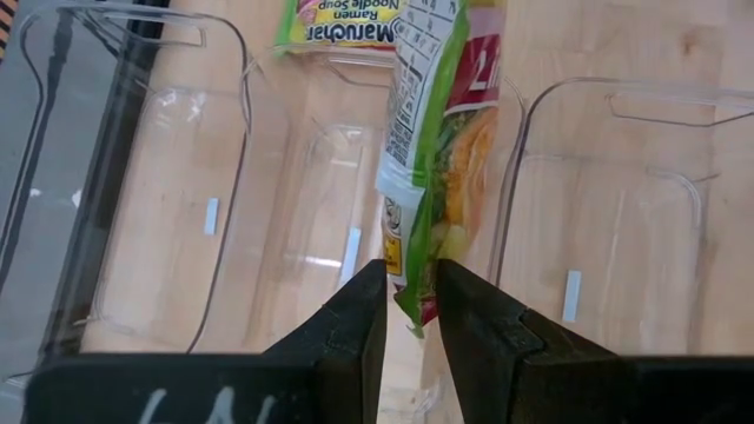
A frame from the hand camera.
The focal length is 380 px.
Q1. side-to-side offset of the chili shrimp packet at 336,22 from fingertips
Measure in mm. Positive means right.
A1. -47

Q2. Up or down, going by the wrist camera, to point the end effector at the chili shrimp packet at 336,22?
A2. up

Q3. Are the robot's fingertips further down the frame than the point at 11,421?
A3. no

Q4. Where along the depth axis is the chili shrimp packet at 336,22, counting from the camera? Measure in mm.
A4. 312

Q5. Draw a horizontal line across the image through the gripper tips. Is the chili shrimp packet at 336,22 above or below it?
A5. above

